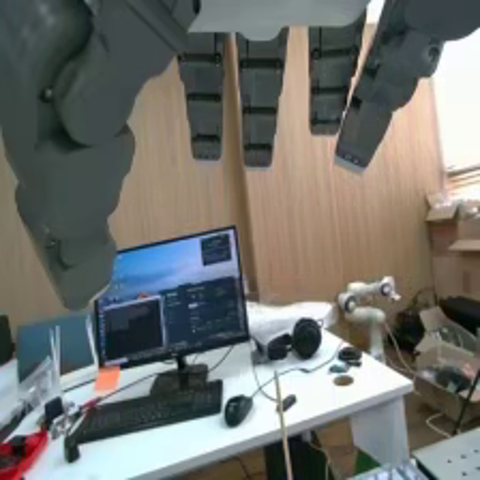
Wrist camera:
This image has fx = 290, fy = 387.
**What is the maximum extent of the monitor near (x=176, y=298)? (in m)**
approx. 0.534 metres

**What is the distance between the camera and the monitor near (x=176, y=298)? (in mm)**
approx. 1075 millimetres

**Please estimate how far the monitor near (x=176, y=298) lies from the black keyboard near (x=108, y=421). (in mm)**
approx. 357 millimetres

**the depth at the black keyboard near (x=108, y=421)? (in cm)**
approx. 88.0 centimetres

